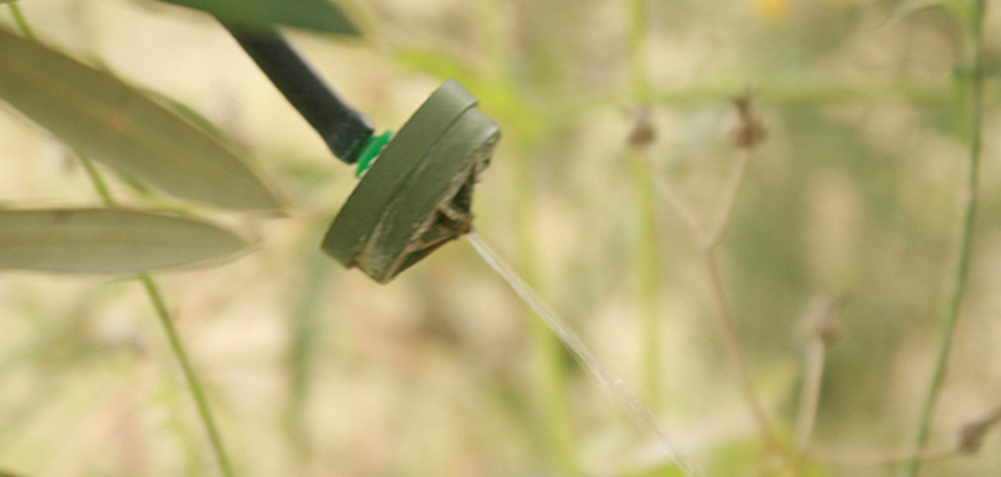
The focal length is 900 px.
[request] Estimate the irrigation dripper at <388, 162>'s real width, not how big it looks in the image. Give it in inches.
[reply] 1.2 inches
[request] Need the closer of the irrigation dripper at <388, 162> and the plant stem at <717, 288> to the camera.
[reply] The irrigation dripper, I think.
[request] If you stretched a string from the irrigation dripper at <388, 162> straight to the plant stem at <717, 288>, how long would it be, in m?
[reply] roughly 0.103 metres
